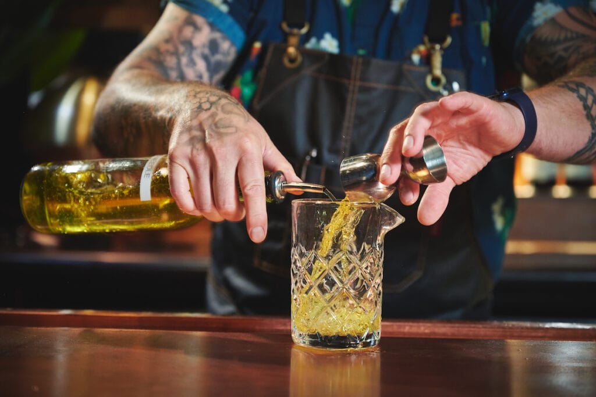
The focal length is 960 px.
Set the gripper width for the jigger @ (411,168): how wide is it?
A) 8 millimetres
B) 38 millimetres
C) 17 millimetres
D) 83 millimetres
B
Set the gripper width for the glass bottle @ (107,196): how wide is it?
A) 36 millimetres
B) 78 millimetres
B
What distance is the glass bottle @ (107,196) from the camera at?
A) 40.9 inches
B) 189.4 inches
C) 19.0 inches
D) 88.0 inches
A
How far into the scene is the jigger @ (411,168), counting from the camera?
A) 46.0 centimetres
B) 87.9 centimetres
B
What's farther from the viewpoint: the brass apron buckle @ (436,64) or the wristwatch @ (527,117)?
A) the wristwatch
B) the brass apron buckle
B
